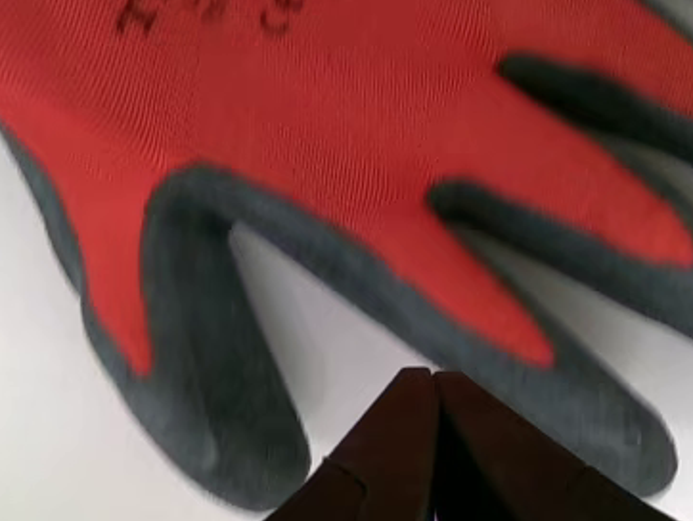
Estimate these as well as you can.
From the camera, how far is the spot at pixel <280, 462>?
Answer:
The depth of the spot at pixel <280, 462> is 6.1 inches.
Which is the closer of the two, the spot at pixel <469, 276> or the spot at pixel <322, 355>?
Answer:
Of the two, the spot at pixel <469, 276> and the spot at pixel <322, 355>, the one nearest the camera is the spot at pixel <469, 276>.
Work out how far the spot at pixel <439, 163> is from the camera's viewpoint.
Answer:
Seen from the camera, the spot at pixel <439, 163> lies at a depth of 5.4 inches.
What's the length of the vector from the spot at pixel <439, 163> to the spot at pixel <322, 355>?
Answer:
The estimated distance from the spot at pixel <322, 355> to the spot at pixel <439, 163> is 2.2 inches.
